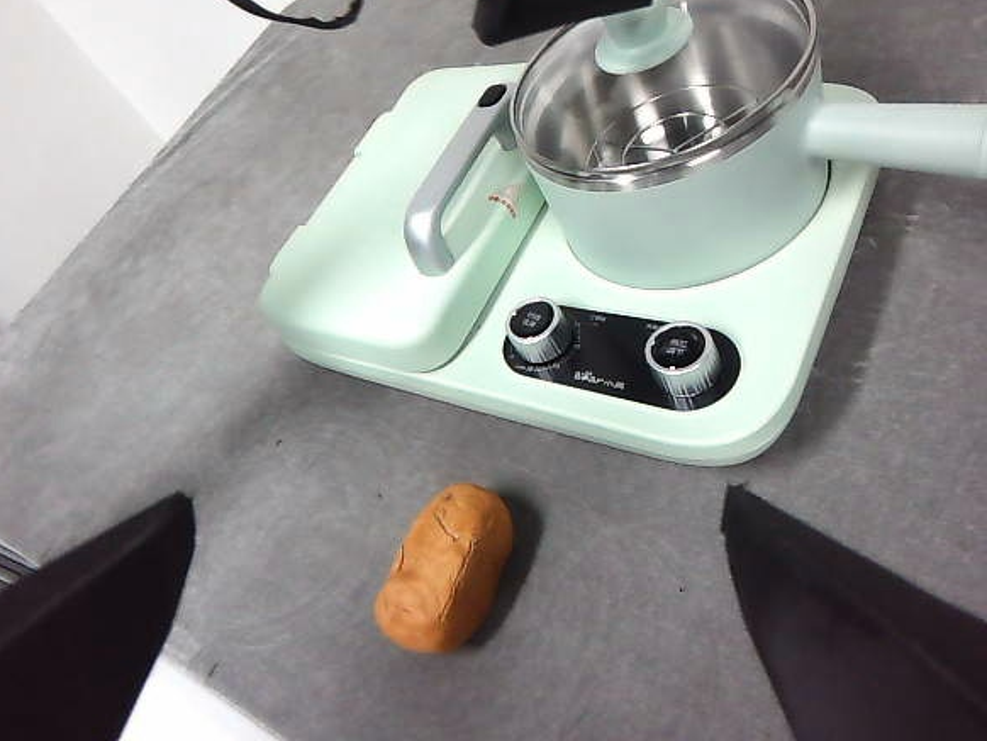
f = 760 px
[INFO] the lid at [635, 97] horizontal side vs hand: right
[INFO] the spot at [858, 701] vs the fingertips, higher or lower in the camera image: lower
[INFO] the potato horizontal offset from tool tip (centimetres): left 1.2
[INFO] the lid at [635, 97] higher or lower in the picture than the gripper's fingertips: higher
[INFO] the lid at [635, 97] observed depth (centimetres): 40.4
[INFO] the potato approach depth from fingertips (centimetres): 20.3
